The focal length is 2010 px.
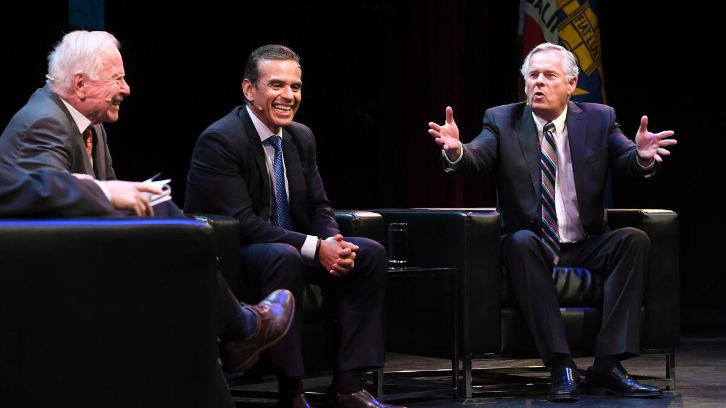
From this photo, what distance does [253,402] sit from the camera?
22.8ft

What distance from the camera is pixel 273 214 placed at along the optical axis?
6883 millimetres

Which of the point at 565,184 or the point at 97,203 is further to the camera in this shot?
the point at 565,184

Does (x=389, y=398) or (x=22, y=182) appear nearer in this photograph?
(x=22, y=182)

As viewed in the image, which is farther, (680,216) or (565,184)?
(680,216)

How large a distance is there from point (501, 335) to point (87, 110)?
6.54 ft

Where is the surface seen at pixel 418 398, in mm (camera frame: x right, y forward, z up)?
(195, 7004, -678)

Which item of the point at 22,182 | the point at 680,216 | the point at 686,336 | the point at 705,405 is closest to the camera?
the point at 22,182

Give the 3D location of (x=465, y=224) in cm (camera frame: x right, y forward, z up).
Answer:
(36, 697, -7)

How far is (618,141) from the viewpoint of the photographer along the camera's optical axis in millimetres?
7781

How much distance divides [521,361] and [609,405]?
2350 millimetres

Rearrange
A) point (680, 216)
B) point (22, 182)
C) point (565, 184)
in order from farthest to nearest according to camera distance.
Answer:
point (680, 216), point (565, 184), point (22, 182)

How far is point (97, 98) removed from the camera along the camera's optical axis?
5727mm

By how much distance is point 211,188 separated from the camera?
21.7 ft

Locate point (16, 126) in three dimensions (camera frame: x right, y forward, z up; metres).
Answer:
(-0.90, 5.23, 0.20)

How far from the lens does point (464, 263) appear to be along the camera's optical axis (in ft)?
23.0

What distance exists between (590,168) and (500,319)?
34.3 inches

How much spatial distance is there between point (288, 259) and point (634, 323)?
1.56m

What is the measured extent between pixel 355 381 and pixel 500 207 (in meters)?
1.66

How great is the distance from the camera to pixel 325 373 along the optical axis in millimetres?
6531

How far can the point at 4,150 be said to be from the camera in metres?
5.19

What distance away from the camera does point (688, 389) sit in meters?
7.21

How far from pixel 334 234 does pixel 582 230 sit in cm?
122
